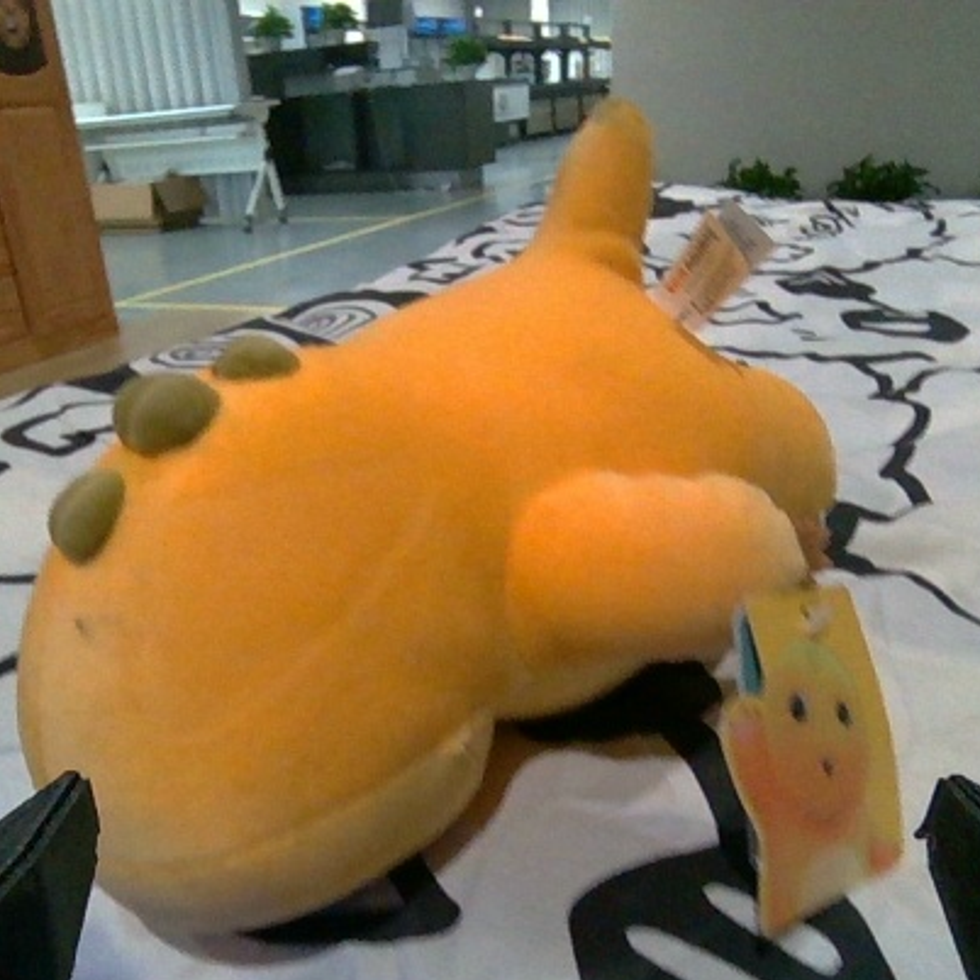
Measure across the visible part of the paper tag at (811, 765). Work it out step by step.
True span ~ 7.0 cm
Opposite edges: (774, 593), (841, 898)
Span in pixels = sqrt((841 - 774)**2 + (898 - 593)**2) = 312 px
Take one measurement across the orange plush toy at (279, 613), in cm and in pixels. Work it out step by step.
True span ~ 20.6 cm
Opposite edges: (28, 762), (718, 354)
Span in pixels = sqrt((718 - 28)**2 + (762 - 354)**2) = 802 px
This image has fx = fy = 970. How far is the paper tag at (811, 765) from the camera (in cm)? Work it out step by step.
Depth = focal length * true span / span in pixels = 970 * 7.0 / 312 = 21.8 cm
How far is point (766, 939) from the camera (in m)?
0.211
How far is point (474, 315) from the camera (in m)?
0.258
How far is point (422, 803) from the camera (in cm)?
21.8
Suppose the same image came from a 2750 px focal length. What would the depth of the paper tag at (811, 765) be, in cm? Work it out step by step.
Depth = focal length * true span / span in pixels = 2750 * 7.0 / 312 = 61.7 cm
